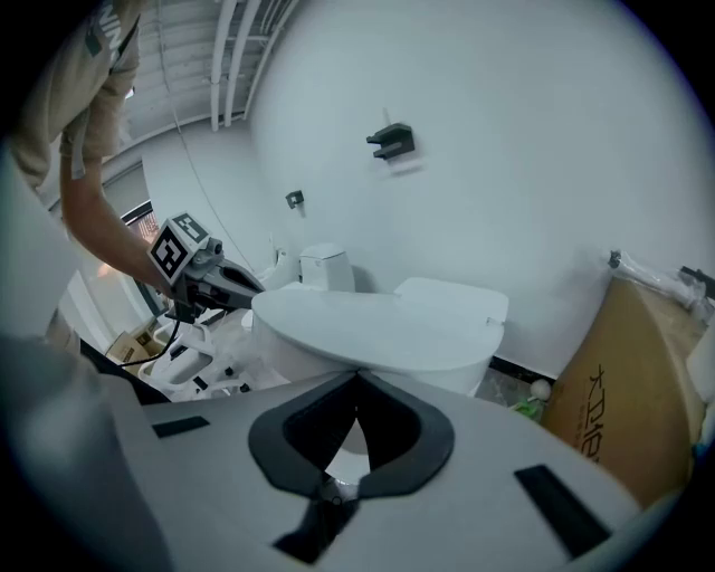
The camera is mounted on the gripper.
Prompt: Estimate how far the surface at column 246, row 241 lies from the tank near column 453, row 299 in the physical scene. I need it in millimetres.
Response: 2550 millimeters

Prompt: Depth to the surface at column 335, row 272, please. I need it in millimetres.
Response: 966 millimeters

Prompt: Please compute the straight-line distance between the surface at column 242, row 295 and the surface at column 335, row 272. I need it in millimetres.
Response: 753 millimeters

